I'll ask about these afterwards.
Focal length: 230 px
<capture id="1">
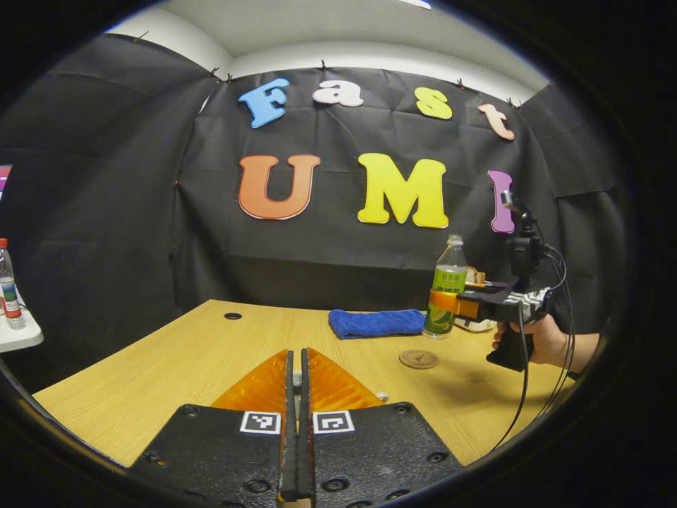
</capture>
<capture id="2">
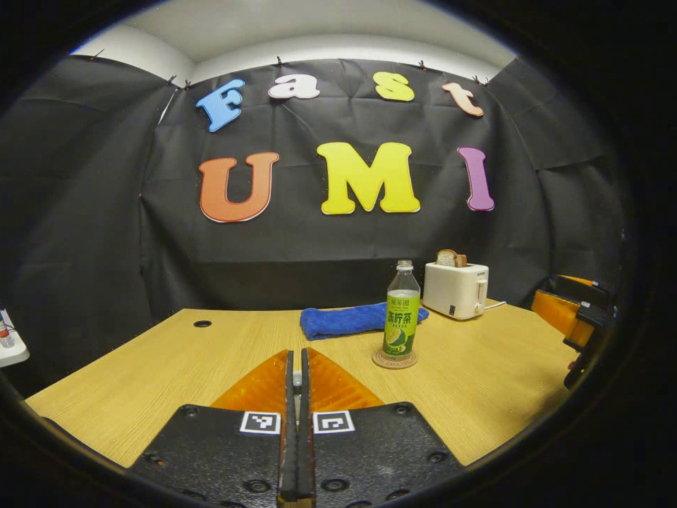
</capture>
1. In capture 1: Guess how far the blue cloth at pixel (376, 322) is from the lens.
581 millimetres.
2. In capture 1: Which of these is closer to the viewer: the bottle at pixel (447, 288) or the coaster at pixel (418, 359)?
The bottle.
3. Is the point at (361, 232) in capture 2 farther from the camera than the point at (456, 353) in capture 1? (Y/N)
Y.
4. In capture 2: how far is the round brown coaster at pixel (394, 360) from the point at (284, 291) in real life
448 millimetres.
